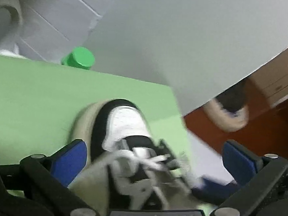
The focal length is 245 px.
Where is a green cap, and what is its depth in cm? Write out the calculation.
Pixel: (78, 57)
Edge pixels: (67, 55), (95, 60)
Size in pixels = √((95 - 67)² + (60 - 55)²) = 28 px
Real size ≈ 5.5 cm
Distance from the camera = focal length · real size / size in pixels = 245 · 5.5 / 28 = 48.1 cm
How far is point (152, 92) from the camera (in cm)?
46.3
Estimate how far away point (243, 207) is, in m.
0.063
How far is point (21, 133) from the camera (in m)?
0.258
